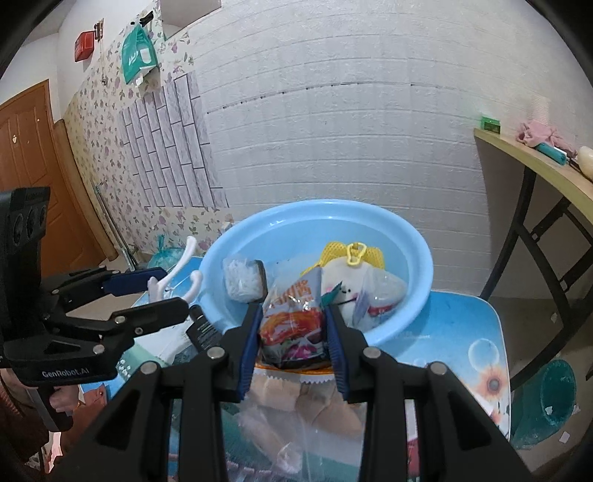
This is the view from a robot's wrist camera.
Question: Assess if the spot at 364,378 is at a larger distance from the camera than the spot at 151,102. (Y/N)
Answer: N

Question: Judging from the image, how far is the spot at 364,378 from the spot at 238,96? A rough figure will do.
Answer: 80 cm

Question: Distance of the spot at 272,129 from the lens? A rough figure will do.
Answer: 66 cm

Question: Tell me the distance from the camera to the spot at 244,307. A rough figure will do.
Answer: 26 cm

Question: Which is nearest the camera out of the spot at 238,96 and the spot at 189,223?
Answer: the spot at 238,96

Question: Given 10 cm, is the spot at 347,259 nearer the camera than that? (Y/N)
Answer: N

